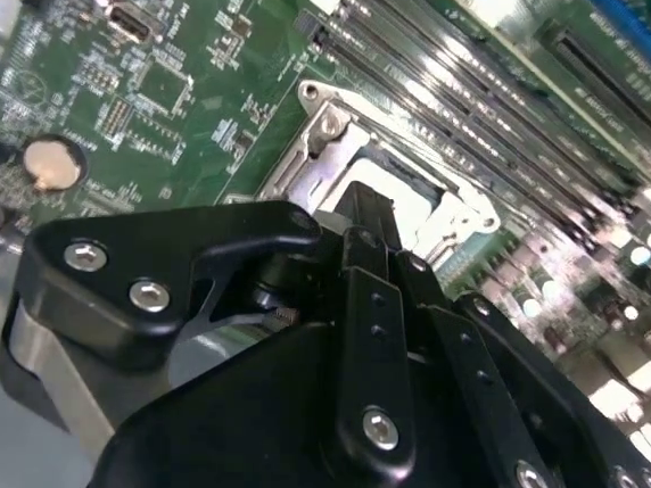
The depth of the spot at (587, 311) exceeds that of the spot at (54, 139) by 2.1 inches.
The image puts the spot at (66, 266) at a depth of 2.7 inches.
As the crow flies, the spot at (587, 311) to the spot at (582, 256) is 1.3 inches.
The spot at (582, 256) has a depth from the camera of 8.2 inches.
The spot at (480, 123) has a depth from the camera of 6.9 inches.
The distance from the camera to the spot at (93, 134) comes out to 6.9 inches.
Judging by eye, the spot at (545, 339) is 9.1 inches from the camera.
